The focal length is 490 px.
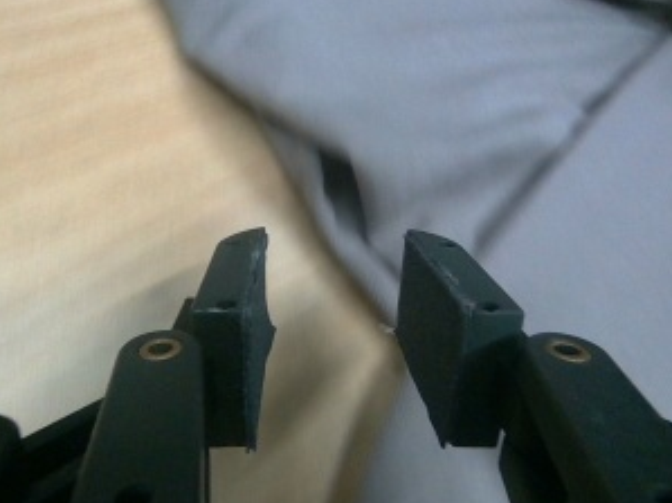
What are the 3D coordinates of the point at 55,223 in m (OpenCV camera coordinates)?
(-0.076, -0.008, 0.126)

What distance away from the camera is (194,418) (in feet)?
0.18

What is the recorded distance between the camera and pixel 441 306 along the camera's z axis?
3.19 inches

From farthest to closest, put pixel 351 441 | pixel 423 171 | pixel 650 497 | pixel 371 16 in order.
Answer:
pixel 371 16 > pixel 423 171 > pixel 351 441 > pixel 650 497

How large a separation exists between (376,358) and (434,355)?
0.160 ft

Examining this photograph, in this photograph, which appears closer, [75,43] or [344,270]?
[344,270]

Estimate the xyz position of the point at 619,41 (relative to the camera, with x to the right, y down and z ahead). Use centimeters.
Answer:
(11.9, -8.9, 21.9)

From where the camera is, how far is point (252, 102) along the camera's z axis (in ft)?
0.51

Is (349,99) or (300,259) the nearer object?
(300,259)

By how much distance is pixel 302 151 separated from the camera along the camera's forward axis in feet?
0.48

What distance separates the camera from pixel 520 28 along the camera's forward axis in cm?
20.5

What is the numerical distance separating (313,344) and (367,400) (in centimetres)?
2.0

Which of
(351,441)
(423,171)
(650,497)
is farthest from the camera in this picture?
(423,171)

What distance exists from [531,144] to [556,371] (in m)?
0.13

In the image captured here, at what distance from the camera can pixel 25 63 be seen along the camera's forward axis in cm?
14.6

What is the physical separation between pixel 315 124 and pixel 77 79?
7.8cm

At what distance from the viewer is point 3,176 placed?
5.04 inches

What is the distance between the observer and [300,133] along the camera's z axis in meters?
0.15

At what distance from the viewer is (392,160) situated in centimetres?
14.8

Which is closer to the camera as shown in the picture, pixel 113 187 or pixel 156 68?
pixel 113 187

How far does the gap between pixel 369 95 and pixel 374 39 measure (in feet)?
0.10

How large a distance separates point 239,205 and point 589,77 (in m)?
0.15

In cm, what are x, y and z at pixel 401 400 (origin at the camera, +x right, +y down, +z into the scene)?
(1.6, 3.8, 12.7)
